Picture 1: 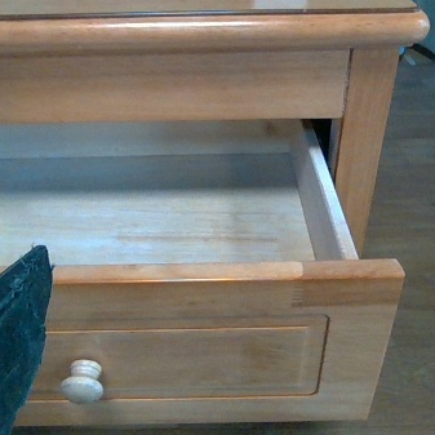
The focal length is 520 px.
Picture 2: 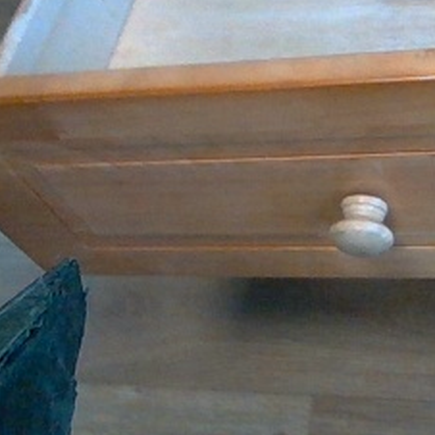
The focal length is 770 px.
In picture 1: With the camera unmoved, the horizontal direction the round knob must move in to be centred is right.
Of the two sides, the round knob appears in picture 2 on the right.
